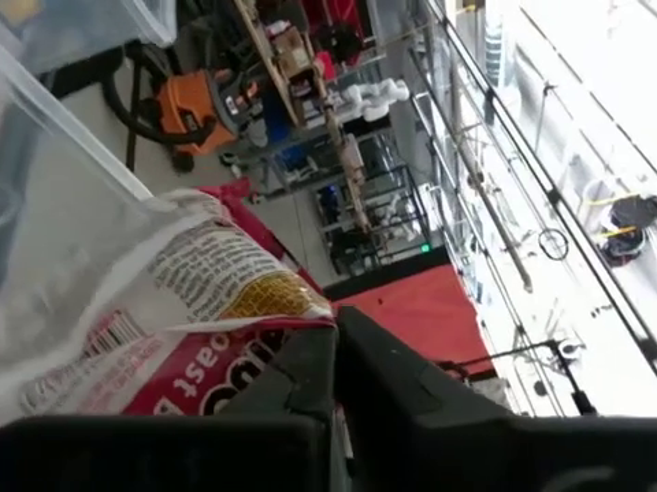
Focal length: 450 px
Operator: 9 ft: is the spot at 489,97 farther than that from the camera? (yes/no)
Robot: Yes
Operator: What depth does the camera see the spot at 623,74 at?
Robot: 11.7 ft
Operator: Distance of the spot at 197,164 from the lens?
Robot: 10.2 ft
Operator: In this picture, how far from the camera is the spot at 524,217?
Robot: 16.1 ft
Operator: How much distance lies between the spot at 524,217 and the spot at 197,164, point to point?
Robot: 11.5 ft
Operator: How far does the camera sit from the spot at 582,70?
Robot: 13.0 ft
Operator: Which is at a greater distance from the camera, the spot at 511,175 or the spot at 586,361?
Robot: The spot at 511,175
